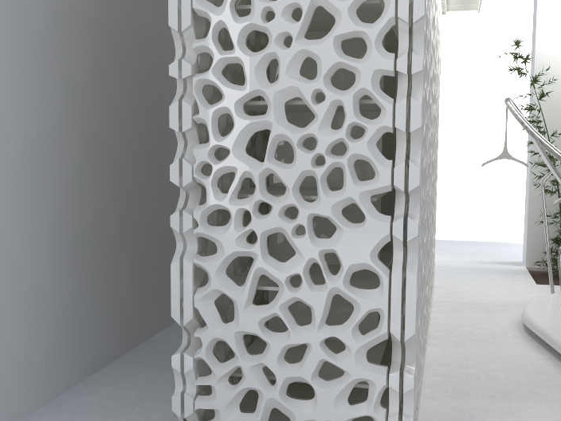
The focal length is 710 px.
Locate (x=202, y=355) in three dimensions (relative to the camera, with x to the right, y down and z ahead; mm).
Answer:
(-406, 755, 3672)

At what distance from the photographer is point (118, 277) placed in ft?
17.5

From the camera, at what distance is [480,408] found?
4407 mm

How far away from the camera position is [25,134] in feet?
13.5

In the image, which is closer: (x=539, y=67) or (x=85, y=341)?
(x=85, y=341)

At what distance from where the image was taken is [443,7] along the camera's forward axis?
25.2 ft

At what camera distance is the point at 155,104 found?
592cm

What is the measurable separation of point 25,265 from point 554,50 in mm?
7717

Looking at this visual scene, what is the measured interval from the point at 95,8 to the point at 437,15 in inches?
110

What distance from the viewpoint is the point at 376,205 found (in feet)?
14.2

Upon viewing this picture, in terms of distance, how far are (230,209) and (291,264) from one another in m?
0.41

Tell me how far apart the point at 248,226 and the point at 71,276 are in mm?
1678

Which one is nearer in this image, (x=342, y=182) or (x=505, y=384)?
(x=342, y=182)

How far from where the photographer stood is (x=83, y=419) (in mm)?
4144

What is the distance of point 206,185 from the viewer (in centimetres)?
359

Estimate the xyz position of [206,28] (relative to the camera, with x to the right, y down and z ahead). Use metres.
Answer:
(-0.39, -0.97, 3.77)

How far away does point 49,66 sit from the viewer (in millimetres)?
4332

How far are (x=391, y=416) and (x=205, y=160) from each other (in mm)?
1570

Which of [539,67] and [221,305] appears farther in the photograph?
[539,67]

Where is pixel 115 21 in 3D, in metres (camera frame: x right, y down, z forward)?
(-1.21, -1.38, 5.17)

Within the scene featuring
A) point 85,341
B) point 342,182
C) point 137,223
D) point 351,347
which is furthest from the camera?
point 137,223

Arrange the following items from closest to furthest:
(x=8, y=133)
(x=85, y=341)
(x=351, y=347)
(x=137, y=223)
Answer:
(x=351, y=347), (x=8, y=133), (x=85, y=341), (x=137, y=223)

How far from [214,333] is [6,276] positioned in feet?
4.18
